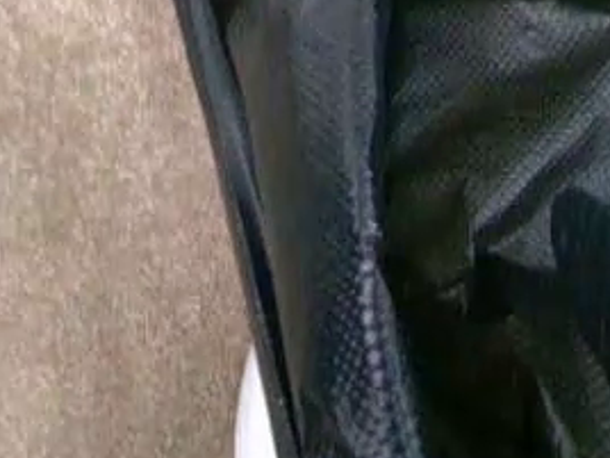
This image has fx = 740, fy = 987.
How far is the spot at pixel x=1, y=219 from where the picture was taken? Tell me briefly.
14.8 inches or so.
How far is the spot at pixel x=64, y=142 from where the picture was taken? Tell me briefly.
15.7 inches or so.
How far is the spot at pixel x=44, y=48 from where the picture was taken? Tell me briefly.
16.3 inches or so.
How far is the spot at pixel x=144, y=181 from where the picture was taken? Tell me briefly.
15.9 inches or so.
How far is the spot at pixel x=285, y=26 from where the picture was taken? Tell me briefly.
4.9 inches or so.
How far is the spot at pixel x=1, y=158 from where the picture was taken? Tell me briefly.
15.3 inches or so.
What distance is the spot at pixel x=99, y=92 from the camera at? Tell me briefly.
Depth: 16.3 inches.
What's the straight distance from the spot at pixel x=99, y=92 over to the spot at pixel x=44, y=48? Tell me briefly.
roughly 1.5 inches
